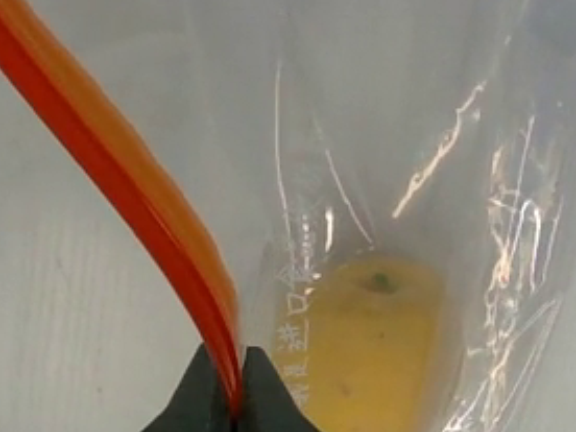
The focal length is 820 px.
how far away is point (241, 211) from point (69, 13)
Report lengths in centimeters.
9.0

Estimate the distance between the camera and point (282, 7). Report lengths in centimeters.
27.6

Between point (276, 63) and point (362, 165), how far is it (centimeters)?
4.5

